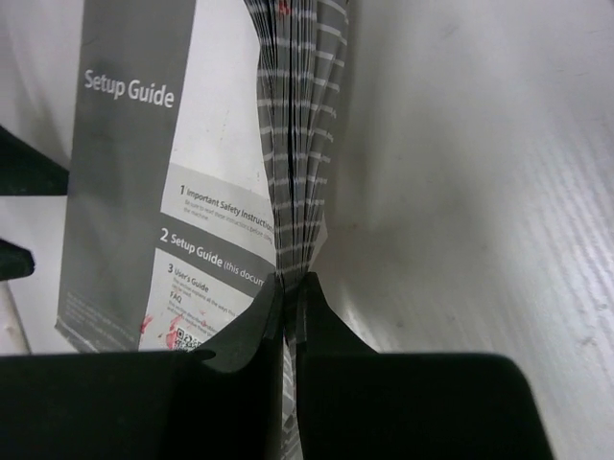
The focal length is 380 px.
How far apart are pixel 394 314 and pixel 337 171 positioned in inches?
2.42

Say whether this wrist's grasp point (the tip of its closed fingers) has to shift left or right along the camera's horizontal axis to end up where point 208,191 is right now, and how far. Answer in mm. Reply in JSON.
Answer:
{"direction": "left", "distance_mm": 42}

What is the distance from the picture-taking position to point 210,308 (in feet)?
0.62

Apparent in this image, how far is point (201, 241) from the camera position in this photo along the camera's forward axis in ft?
0.61

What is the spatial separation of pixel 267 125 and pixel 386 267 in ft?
0.23

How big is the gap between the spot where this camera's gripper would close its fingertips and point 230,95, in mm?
89

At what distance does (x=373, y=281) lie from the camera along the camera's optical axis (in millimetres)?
151

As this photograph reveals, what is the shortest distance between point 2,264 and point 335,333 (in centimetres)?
16.6

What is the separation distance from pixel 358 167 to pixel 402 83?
3.4cm

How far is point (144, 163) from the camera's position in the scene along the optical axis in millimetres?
199

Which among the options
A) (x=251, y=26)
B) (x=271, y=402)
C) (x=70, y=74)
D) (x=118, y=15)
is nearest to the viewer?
(x=271, y=402)

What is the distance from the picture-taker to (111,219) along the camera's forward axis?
21.5 centimetres

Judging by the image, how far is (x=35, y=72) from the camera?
0.23 m

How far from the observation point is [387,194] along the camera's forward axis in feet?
0.47

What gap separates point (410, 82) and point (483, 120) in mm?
29

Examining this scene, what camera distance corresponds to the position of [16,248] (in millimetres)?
176

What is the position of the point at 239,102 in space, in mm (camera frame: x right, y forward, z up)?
(-31, 167, 58)

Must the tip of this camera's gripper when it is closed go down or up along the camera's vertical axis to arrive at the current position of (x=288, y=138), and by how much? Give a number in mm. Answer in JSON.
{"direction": "up", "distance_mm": 50}

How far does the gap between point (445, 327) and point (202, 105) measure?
0.14 metres

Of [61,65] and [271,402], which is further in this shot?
[61,65]

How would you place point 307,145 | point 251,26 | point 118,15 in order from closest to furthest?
point 307,145 → point 251,26 → point 118,15

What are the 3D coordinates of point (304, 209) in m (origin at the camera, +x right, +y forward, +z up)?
(-0.001, 0.132, 0.008)

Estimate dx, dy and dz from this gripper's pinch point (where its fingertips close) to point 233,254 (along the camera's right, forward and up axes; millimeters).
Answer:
(-30, 29, 9)

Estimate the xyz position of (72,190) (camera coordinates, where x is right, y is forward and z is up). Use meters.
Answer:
(-0.143, 0.227, 0.026)

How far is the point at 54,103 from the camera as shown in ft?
0.74

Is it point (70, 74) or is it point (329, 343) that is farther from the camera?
point (70, 74)

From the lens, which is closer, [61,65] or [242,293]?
[242,293]
